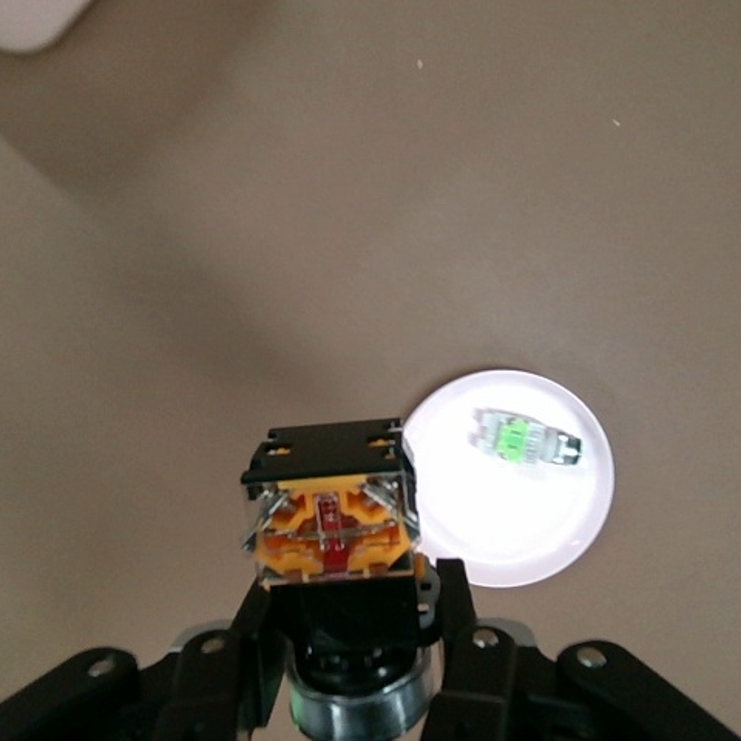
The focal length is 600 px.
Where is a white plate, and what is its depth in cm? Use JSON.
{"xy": [519, 521], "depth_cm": 50.9}
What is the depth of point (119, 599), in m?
0.52
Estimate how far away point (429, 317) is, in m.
0.50
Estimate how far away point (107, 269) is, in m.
0.49
